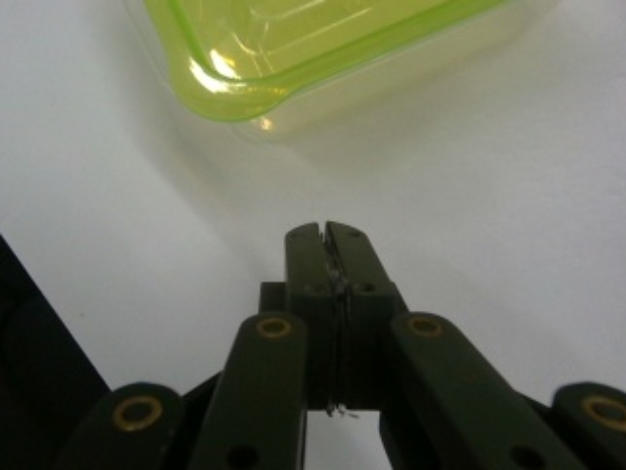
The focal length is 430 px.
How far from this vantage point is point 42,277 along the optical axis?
0.144 metres

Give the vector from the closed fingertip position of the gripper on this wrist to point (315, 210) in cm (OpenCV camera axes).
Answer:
(-0.1, -1.5, 3.9)

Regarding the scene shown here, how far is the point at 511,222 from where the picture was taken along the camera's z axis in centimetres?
15.2

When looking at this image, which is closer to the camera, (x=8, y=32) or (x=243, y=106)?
(x=243, y=106)

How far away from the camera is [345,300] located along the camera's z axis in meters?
0.080

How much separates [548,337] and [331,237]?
88 mm

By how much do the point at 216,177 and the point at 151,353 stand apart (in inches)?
2.58

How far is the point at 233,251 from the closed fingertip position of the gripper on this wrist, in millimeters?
46

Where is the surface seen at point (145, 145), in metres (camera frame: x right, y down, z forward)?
(-0.064, -0.034, 0.158)

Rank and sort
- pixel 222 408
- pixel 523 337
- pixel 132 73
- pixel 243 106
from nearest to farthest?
1. pixel 222 408
2. pixel 243 106
3. pixel 523 337
4. pixel 132 73

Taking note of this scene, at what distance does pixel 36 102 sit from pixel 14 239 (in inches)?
2.21

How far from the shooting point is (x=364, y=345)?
0.257 ft

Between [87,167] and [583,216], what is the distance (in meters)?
0.180

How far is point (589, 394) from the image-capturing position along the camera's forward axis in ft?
0.198

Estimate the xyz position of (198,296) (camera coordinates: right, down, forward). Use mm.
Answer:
(-40, 21, 144)

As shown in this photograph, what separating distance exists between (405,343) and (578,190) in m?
0.122

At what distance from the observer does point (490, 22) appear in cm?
17.2

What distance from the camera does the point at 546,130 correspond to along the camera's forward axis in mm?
161

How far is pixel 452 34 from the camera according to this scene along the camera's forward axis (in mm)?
170

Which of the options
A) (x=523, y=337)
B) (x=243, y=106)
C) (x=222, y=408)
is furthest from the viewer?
(x=523, y=337)

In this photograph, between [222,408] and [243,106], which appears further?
[243,106]

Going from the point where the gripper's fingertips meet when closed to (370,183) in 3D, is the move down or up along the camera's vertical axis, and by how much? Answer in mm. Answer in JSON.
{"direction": "up", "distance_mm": 25}

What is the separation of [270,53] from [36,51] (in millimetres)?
97

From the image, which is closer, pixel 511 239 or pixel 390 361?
pixel 390 361

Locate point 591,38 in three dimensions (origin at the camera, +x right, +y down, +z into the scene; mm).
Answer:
(108, -76, 171)

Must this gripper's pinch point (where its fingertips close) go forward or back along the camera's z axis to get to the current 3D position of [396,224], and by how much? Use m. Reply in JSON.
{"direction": "forward", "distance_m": 0.039}

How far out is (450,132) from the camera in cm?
16.0
